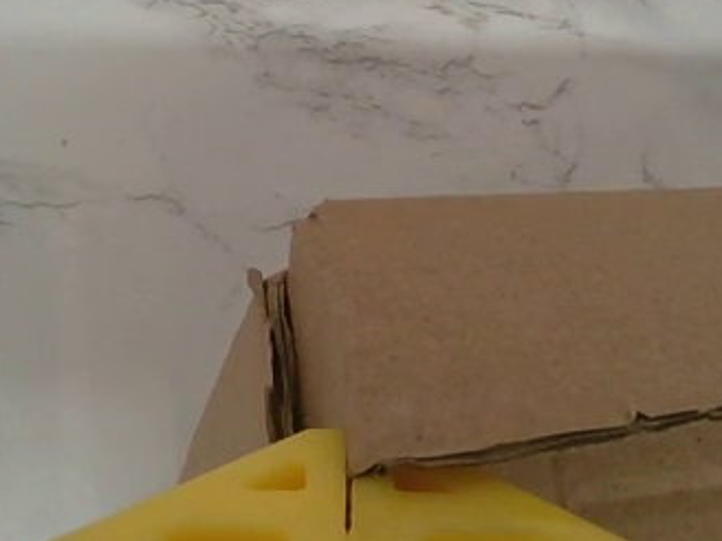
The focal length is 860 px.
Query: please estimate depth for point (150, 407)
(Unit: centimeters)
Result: 25.7 cm.
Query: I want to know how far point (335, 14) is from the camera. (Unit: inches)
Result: 12.5 in.
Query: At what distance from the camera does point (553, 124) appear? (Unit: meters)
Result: 0.327 m.
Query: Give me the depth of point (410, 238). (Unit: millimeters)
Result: 112 mm.
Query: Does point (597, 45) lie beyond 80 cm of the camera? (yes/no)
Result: No.
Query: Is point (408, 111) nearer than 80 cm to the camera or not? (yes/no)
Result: Yes.
